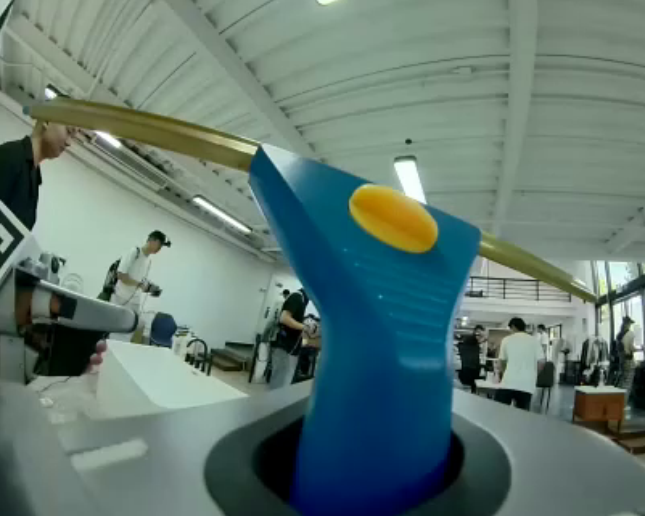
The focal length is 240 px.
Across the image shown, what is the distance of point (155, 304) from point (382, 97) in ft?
15.51

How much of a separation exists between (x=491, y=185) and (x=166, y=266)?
5.21m

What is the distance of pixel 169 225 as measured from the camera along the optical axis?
4281 millimetres

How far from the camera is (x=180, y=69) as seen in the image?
171.3cm

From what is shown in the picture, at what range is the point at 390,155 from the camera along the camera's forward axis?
2.21 metres

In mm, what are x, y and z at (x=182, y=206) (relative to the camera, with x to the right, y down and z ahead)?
(-2572, -921, 4236)

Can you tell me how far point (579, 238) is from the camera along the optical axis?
2.30 metres

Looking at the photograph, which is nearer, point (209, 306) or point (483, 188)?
point (483, 188)

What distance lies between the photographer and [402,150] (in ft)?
6.86

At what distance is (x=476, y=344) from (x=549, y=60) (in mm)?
3952

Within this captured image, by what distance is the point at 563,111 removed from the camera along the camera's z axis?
41.94 inches

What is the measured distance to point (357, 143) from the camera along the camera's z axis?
7.162ft

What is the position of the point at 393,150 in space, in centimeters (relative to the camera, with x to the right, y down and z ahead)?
(64.6, -103.4, 212.6)

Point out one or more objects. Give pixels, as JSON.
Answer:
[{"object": "squeegee", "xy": [375, 322]}]

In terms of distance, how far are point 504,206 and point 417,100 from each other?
146.7 cm

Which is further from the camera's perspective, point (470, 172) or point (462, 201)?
point (462, 201)

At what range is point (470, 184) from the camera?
7.289 ft

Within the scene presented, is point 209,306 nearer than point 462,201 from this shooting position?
No
